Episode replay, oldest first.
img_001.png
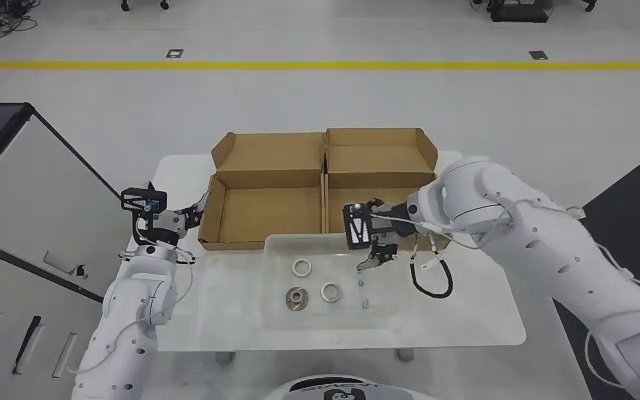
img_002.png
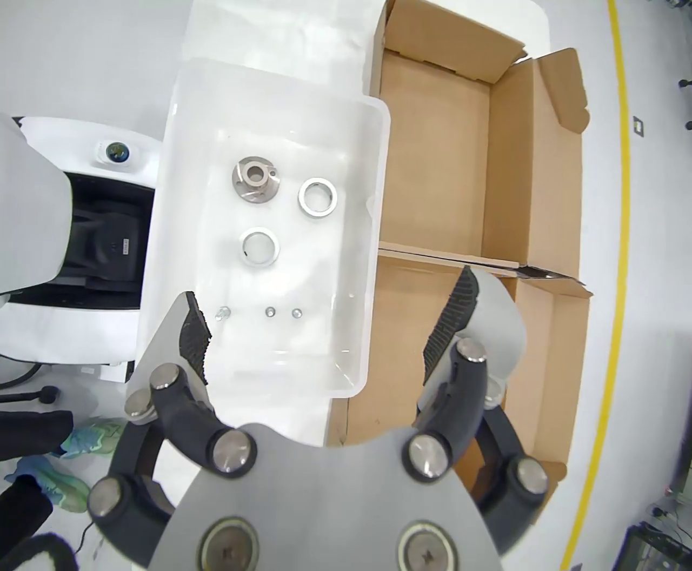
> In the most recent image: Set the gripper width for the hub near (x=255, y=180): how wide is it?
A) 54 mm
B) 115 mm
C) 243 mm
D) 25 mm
A
